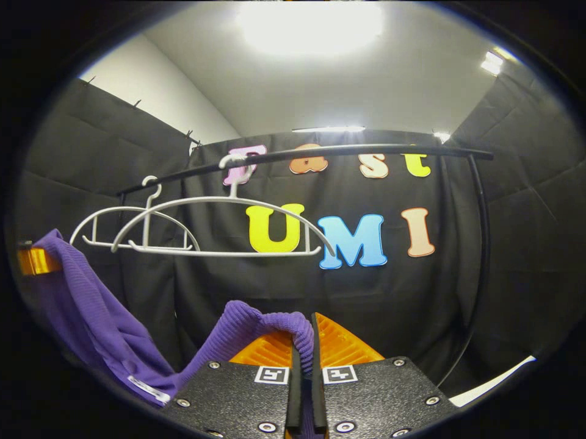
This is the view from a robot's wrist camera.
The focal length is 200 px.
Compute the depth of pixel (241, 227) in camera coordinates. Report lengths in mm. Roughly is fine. Pixel (241, 227) sits about 1080 millimetres away.
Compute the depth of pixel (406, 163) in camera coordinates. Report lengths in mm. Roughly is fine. The camera is 1031 millimetres from pixel (406, 163).
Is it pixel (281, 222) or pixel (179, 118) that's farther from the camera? The more distant is pixel (179, 118).
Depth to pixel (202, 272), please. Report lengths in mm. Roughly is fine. The depth is 994 millimetres.
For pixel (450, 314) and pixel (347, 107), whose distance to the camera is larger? Farther: pixel (347, 107)
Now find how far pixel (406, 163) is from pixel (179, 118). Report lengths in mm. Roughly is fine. About 2112 millimetres apart.
